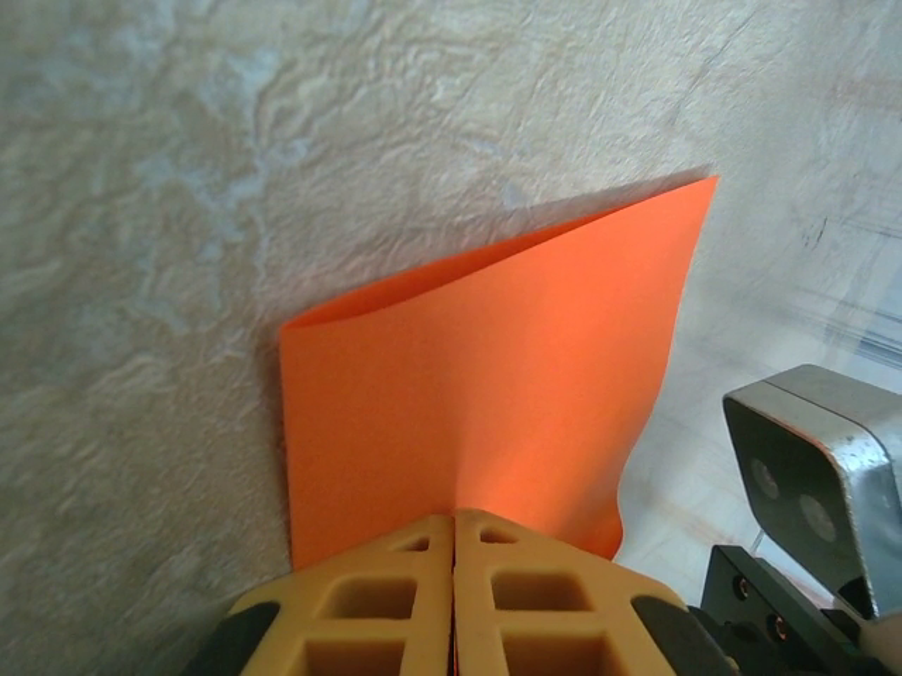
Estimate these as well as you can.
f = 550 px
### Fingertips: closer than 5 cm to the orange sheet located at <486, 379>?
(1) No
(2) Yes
2

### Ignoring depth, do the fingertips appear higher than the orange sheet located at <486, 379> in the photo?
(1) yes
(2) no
2

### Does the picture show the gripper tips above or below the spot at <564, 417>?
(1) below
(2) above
1

